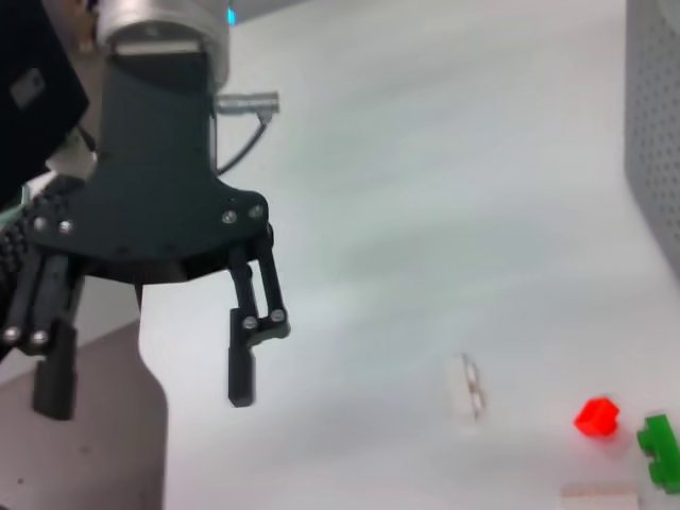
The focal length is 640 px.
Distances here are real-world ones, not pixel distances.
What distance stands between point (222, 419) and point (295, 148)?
0.788 feet

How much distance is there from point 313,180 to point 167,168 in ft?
0.83

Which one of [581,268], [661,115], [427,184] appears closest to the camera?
[661,115]

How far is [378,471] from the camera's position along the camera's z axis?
1.124 feet

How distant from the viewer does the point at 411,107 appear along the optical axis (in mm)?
525

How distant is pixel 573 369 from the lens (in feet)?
1.14

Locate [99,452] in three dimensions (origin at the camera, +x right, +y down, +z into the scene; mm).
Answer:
(-331, 259, 871)

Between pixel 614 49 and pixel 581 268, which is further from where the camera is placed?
pixel 614 49

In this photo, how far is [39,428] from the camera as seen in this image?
0.80m

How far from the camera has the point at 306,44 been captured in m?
0.63

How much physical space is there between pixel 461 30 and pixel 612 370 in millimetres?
352

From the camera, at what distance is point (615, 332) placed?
354 millimetres

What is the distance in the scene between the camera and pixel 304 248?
0.46m

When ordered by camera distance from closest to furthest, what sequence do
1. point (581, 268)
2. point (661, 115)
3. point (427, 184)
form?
point (661, 115), point (581, 268), point (427, 184)

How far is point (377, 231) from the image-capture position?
0.45m

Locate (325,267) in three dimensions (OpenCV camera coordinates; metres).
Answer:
(-0.014, 0.006, 0.443)

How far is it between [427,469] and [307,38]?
17.77 inches

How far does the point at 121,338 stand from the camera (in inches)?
29.37

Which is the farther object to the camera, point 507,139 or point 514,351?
point 507,139

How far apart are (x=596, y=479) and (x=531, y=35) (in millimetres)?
373

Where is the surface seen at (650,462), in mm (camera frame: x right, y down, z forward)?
(144, 96, 307)

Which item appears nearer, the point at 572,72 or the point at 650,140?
the point at 650,140

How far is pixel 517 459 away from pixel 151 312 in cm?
27.2
